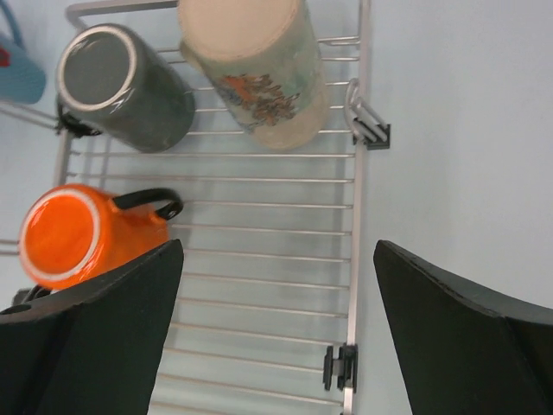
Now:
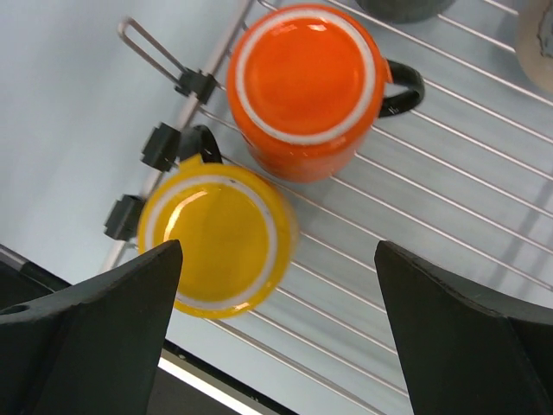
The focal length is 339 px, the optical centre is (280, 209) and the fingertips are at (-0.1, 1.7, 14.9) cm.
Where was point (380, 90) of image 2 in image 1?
[107, 222]
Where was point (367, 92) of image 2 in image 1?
[96, 228]
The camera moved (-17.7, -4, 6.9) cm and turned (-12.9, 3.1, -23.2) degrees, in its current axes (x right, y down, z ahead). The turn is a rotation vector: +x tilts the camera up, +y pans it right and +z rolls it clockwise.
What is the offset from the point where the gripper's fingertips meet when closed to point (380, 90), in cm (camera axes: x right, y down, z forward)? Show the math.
Same point in image 1: (107, 222)
Lens distortion: small
With the camera's turn undone = (107, 222) rotated by (12.9, -3.1, 23.2) degrees = (101, 67)
Disparity in x = 101 - 380 = -279 px
Pixels from centre = 101 - 280 = -179 px
Depth = (focal length * move right - pixels from centre * move ahead) / disparity = (339 * (-17.7) - (-179) * 6.9) / (-279) = (-6000.3 - (-1235.1)) / (-279) = -4765.2 / (-279) = 17.1 cm
Right of the camera = (x - centre x) * depth / focal length = (380 - 280) * 17.1 / 339 = 5.0 cm
Down from the camera = (y - centre y) * depth / focal length = (90 - 209) * 17.1 / 339 = -6.0 cm
From the fingertips = (right, down, depth) - fingertips = (5.0, -6.0, 17.1) - (-0.1, 1.7, 14.9) = (5.1, -7.7, 2.2) cm
Between the fingers? no
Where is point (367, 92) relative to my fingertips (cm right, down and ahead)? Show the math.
Same point in image 1: (96, 228)
Lens distortion: small
With the camera's turn undone = (96, 228) rotated by (12.9, -3.1, 23.2) degrees = (88, 69)
Disparity in x = 88 - 367 = -279 px
Pixels from centre = 88 - 280 = -192 px
Depth = (focal length * move right - pixels from centre * move ahead) / disparity = (339 * (-17.7) - (-192) * 6.9) / (-279) = (-6000.3 - (-1324.8)) / (-279) = -4675.5 / (-279) = 16.8 cm
Right of the camera = (x - centre x) * depth / focal length = (367 - 280) * 16.8 / 339 = 4.3 cm
Down from the camera = (y - centre y) * depth / focal length = (92 - 209) * 16.8 / 339 = -5.8 cm
From the fingertips = (right, down, depth) - fingertips = (4.3, -5.8, 16.8) - (-0.1, 1.7, 14.9) = (4.4, -7.5, 1.9) cm
Between the fingers? no
